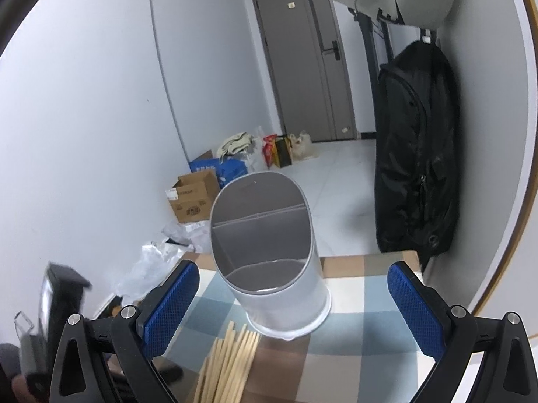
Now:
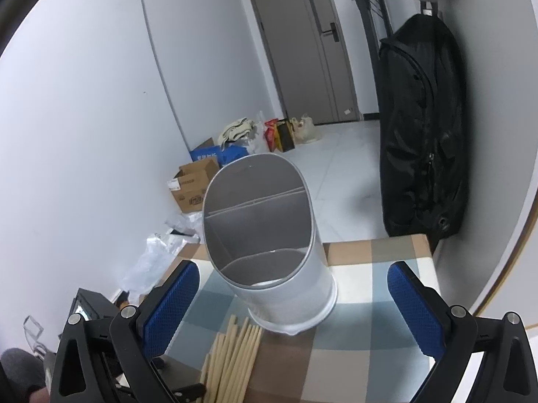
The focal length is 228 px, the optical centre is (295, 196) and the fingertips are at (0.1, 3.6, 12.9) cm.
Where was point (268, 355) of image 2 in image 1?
[264, 359]
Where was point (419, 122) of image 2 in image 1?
[413, 145]
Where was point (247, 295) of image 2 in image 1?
[249, 300]
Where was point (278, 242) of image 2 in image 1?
[279, 253]
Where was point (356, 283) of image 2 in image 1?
[349, 295]
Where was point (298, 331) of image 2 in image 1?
[293, 337]
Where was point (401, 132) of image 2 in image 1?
[396, 154]
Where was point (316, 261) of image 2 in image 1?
[313, 272]
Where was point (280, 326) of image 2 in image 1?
[277, 332]
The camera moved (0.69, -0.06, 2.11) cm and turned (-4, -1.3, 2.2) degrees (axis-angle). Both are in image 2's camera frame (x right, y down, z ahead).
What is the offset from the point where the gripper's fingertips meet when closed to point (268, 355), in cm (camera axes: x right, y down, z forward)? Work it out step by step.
In image 1: (264, 359)
Lens distortion: too large to triangulate
Depth by eye ≈ 21.0 cm
Right of the camera ≈ -3.1 cm
Down from the camera ≈ 18.0 cm
Offset = (right, down, depth) - fingertips = (-3.1, 18.0, 21.0) - (0.1, 3.6, 12.9) = (-3.2, 14.4, 8.1) cm
Between the fingers? no
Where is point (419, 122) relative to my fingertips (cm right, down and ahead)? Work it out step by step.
In image 1: (413, 145)
Lens distortion: too large to triangulate
Depth by eye ≈ 26.6 cm
Right of the camera ≈ 17.1 cm
Down from the camera ≈ -10.2 cm
Offset = (right, down, depth) - fingertips = (17.1, -10.2, 26.6) - (0.1, 3.6, 12.9) = (17.0, -13.8, 13.7) cm
Between the fingers? no
